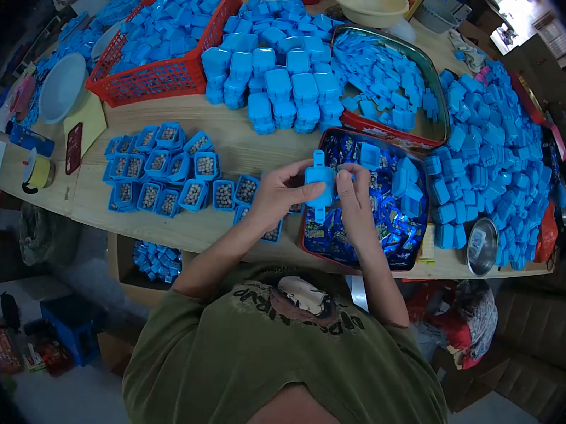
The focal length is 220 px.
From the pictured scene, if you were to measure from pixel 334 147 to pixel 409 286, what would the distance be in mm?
1045

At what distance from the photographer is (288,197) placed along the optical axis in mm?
294

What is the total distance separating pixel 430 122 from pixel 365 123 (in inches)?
9.94

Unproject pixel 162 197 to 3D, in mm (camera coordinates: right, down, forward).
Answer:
(-248, -31, 399)

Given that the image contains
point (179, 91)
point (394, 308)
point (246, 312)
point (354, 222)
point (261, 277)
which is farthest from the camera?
point (179, 91)

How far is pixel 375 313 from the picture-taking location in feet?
1.048

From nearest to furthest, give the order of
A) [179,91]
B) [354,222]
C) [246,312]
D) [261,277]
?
[246,312], [354,222], [261,277], [179,91]

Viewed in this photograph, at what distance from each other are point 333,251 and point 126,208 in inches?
17.36

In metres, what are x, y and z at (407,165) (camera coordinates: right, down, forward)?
(0.265, -0.103, 0.403)

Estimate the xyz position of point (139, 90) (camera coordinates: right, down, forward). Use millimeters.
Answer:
(-382, -323, 411)

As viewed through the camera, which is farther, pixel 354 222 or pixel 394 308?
pixel 394 308

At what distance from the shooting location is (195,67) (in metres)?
0.365

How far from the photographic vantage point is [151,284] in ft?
3.262

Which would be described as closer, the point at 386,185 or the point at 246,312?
the point at 246,312

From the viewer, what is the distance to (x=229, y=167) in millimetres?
448

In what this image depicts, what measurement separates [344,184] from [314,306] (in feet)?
0.585

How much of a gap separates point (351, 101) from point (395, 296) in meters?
0.436

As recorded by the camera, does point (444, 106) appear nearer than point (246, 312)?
No

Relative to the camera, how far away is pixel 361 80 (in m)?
0.445

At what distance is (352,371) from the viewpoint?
18.2cm

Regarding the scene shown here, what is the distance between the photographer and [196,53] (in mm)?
328

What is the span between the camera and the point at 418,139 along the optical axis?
411mm

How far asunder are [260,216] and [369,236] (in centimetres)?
15.5
